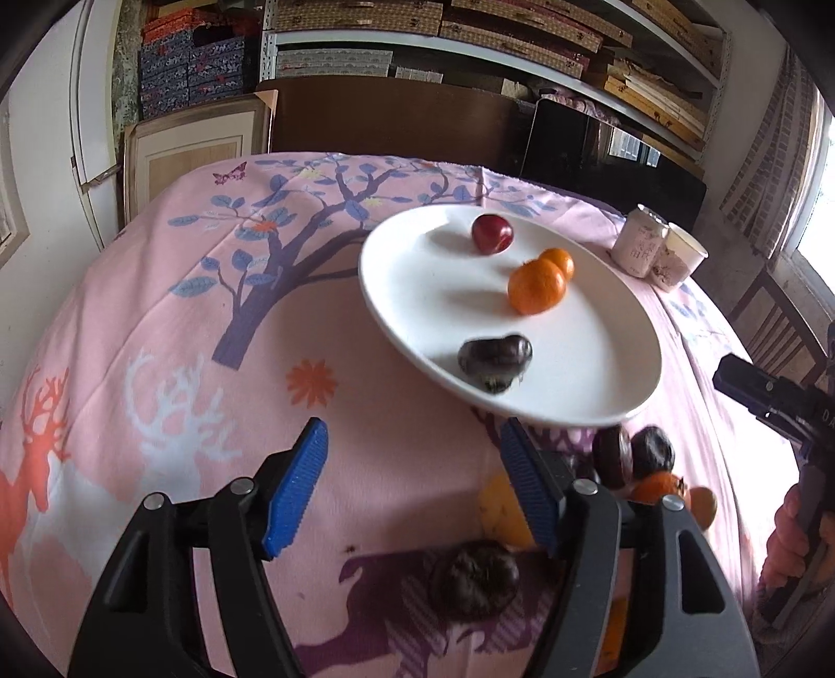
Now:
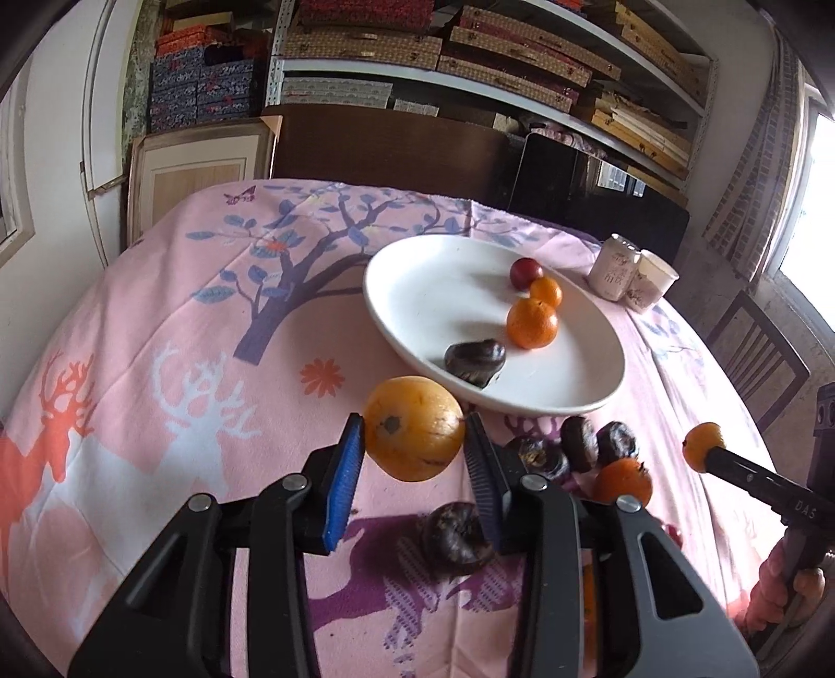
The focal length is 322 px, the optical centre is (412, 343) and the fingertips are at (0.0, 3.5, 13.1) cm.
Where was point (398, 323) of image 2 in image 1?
[398, 310]
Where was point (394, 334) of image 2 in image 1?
[391, 324]
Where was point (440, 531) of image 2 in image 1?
[452, 580]
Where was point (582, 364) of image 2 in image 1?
[614, 360]
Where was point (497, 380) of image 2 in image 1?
[519, 382]
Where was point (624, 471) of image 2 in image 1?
[663, 487]
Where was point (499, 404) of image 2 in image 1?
[523, 416]
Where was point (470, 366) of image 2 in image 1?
[490, 369]
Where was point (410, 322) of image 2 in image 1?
[412, 309]
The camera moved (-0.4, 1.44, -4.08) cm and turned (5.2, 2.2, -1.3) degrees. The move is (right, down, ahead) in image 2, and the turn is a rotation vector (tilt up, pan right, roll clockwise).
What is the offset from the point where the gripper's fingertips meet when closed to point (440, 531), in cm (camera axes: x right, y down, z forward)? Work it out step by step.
Match in image 1: (452, 580)
Lens distortion: too large to triangulate
Estimated depth: about 13.7 cm
Right of the camera: about 1.3 cm
Down from the camera: about 9.2 cm
Offset = (right, down, depth) - fingertips = (1.3, 9.2, 13.7) - (0.0, 3.5, 13.1) = (1.3, 5.7, 0.6) cm
Is that point where the fingertips would close? no
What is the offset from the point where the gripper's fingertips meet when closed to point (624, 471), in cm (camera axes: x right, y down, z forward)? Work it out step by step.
Match in image 1: (663, 487)
Lens distortion: too large to triangulate
Estimated depth: about 16.5 cm
Right of the camera: about 13.9 cm
Down from the camera: about 8.4 cm
Offset = (right, down, depth) - fingertips = (13.9, 8.4, 16.5) - (0.0, 3.5, 13.1) = (13.9, 4.9, 3.4) cm
Is that point where the fingertips would close? no
